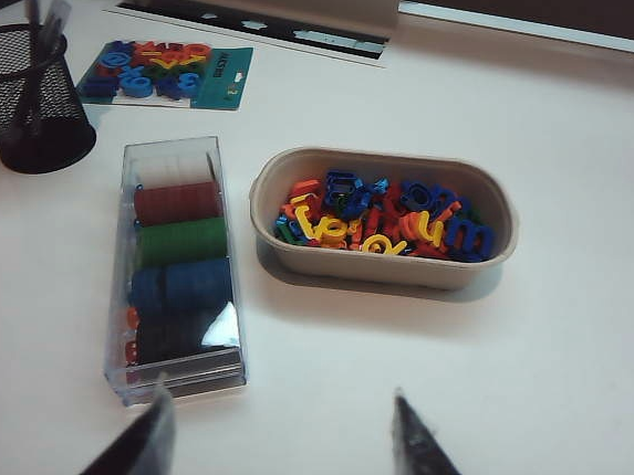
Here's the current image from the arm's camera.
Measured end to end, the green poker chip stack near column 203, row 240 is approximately 6.0 cm.
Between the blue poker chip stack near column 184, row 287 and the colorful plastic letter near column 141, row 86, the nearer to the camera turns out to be the blue poker chip stack.
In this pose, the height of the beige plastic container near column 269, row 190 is 4.8 cm.
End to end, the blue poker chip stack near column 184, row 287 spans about 6.3 cm.
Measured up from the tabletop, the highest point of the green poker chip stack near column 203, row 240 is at 3.9 cm.
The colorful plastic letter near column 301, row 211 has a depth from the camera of 39.0 cm.
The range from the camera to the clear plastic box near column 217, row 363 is 29.0 cm.
